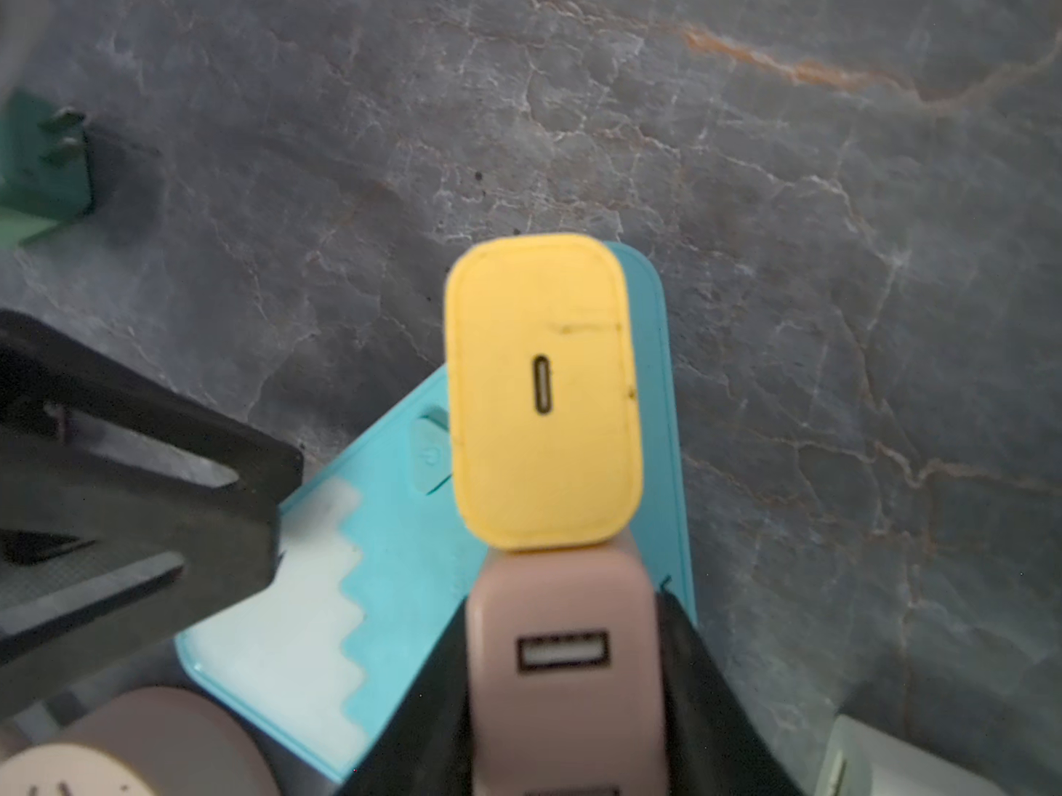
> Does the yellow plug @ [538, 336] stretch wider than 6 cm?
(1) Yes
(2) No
(2)
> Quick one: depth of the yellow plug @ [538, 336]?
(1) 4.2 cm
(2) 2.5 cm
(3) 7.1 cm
(3)
